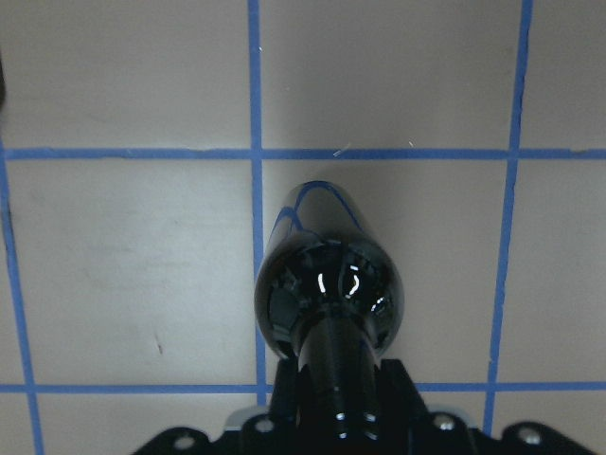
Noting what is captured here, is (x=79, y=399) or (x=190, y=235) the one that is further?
(x=79, y=399)

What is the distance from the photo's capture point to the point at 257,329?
459 mm

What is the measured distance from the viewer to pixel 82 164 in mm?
424

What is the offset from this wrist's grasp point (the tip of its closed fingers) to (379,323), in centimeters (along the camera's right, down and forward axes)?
(1.9, -1.7, 2.9)

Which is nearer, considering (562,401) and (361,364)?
(361,364)

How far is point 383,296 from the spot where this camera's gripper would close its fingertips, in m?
0.047

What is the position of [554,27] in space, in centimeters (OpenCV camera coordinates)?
(23.0, -18.6, 40.6)

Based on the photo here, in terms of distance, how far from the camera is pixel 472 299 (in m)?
0.454

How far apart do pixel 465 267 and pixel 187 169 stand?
0.296 meters

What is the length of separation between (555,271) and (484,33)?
247 millimetres

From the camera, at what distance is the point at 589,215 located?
1.443ft

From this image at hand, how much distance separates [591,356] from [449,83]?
32.8 centimetres

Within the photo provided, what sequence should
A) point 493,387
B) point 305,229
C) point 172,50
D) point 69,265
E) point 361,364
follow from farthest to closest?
point 493,387
point 69,265
point 172,50
point 305,229
point 361,364

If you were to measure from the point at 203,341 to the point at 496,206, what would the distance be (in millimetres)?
331

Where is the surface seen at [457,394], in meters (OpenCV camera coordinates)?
(0.163, 0.182, 0.475)

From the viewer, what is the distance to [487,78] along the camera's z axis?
414 millimetres

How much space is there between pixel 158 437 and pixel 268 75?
0.360 metres

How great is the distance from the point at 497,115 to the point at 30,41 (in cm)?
44.3

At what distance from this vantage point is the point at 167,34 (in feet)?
1.322

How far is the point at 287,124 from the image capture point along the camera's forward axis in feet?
1.376

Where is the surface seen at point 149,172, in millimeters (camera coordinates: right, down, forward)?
(-154, -53, 426)

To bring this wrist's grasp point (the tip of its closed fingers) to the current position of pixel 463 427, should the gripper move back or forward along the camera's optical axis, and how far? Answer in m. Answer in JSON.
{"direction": "back", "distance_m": 0.049}

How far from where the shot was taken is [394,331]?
0.199 meters

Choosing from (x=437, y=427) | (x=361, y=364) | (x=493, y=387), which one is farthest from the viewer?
(x=493, y=387)

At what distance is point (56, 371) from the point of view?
46.4cm

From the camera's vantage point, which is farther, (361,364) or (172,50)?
(172,50)

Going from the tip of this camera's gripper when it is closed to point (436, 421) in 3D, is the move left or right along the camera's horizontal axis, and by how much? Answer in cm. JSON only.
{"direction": "right", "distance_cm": 2.1}
